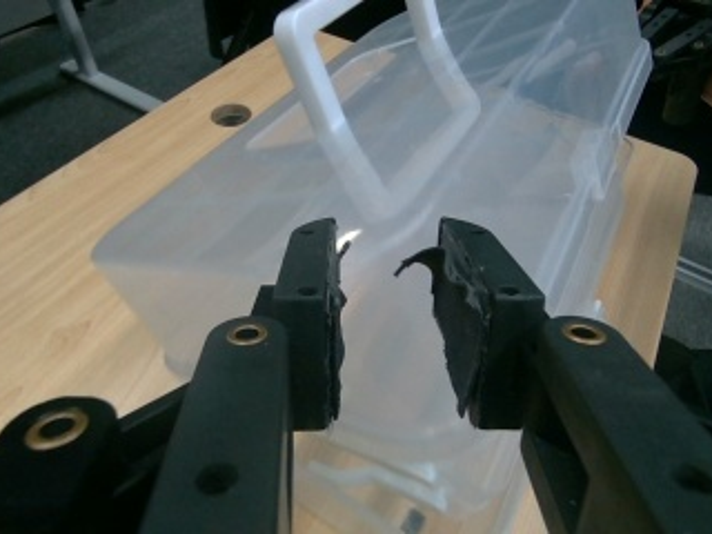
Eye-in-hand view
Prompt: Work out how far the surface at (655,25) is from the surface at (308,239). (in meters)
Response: 0.368 meters

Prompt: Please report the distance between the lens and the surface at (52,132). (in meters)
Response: 1.568 meters

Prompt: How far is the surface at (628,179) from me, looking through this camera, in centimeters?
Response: 55.0 centimeters

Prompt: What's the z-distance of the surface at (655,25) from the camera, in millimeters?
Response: 345 millimeters

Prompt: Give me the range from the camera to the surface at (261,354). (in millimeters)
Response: 71 millimeters

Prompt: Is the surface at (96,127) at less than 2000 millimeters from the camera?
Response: yes

